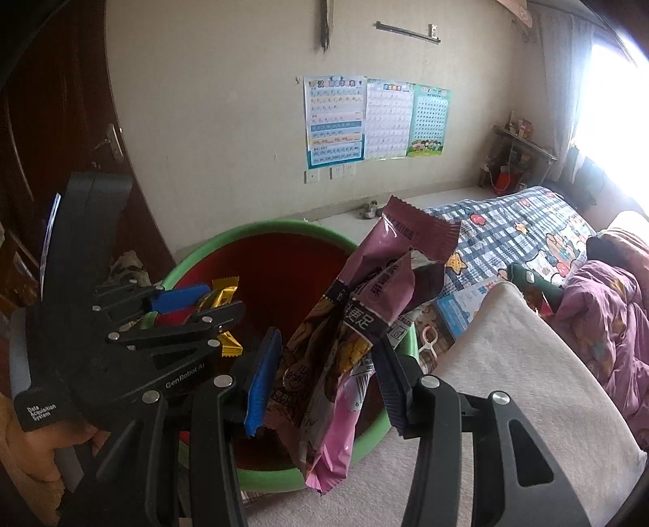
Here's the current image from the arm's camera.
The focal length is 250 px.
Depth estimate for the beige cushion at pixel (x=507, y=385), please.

18.0 cm.

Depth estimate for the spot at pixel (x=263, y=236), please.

25.7 cm.

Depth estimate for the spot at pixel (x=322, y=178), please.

151.9 cm.

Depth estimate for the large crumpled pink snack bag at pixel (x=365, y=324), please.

9.1 cm.

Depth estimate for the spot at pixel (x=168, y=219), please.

124.5 cm.

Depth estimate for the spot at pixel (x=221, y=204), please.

134.9 cm.

